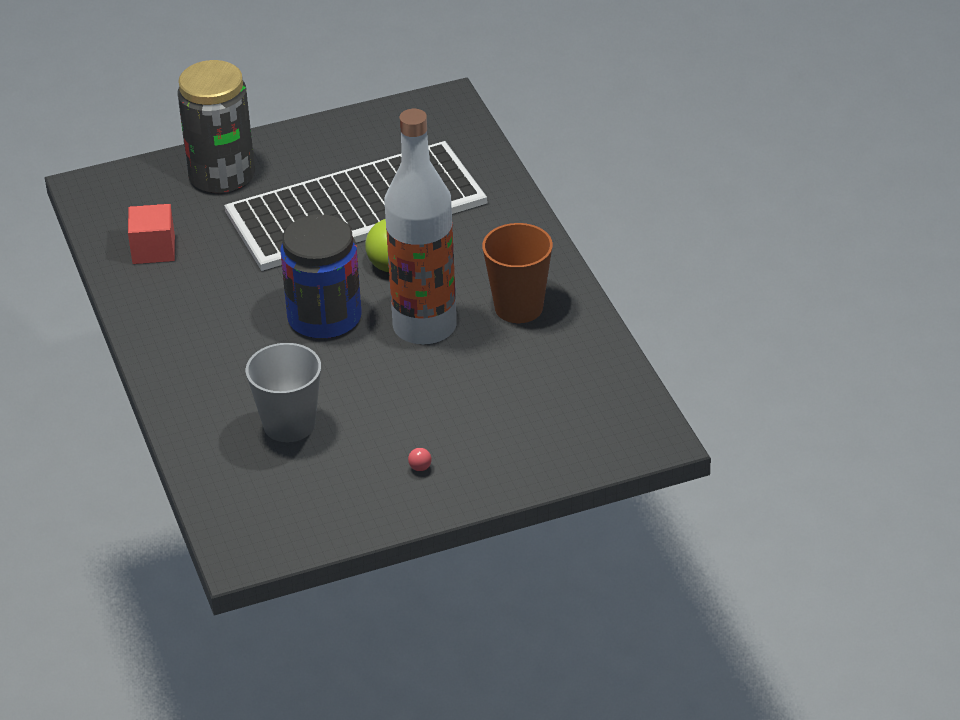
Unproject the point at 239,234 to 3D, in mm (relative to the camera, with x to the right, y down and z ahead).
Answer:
(-297, -155, 3130)

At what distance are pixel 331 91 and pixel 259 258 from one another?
1.687 meters

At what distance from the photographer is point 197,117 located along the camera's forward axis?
3116 millimetres

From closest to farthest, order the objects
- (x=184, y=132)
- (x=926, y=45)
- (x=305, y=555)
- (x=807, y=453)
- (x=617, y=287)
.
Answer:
(x=305, y=555)
(x=184, y=132)
(x=807, y=453)
(x=617, y=287)
(x=926, y=45)

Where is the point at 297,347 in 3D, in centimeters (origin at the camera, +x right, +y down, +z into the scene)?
(-20.5, -1.4, 284.4)

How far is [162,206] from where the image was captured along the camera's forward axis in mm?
3098

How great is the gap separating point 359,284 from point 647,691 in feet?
3.006

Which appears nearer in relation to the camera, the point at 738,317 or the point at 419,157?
the point at 419,157

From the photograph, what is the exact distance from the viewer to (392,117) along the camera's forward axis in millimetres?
3309

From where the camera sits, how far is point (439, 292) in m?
2.926

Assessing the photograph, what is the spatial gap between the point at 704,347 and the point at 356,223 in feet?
3.826

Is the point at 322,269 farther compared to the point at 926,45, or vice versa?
the point at 926,45

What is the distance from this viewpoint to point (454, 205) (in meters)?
3.145

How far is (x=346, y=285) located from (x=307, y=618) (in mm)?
919

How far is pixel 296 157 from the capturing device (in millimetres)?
3250

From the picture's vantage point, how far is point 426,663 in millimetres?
3652

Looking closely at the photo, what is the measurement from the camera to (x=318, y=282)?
2.918 m

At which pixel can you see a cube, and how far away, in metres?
(151, 234), 3.067 metres

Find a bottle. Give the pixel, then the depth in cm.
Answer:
(420,241), 286.8 cm
